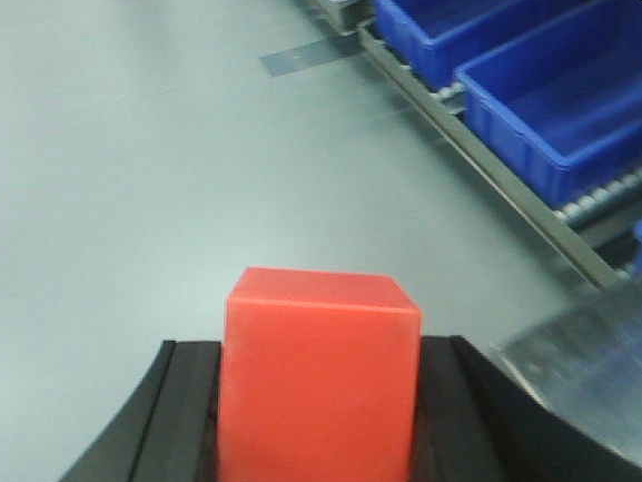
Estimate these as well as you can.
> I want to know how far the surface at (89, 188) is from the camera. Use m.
about 1.334 m
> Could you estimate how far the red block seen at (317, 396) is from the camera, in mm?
about 90 mm
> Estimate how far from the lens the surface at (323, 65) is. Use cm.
about 189.2 cm
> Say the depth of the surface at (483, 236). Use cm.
about 129.4 cm
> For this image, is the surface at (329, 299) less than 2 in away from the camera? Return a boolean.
false
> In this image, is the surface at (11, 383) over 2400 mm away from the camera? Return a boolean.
false
